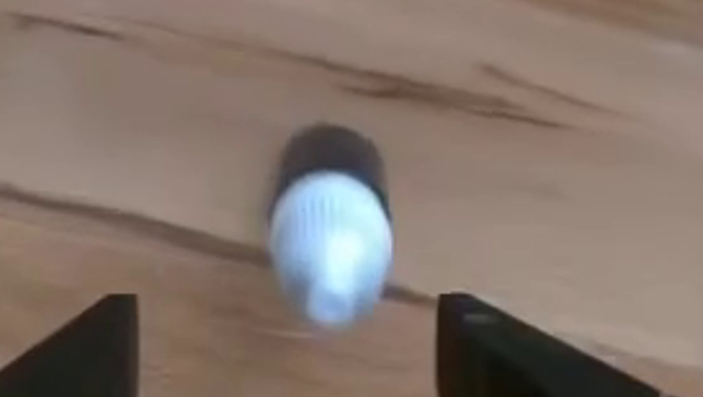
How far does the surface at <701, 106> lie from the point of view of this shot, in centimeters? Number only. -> 14.3
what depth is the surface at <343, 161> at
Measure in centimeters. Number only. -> 14.6
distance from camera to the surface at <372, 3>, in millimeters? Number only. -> 136
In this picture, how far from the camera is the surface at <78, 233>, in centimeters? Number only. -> 15.3
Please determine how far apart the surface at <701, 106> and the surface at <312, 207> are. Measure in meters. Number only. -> 0.067
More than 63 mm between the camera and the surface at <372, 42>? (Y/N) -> Y.
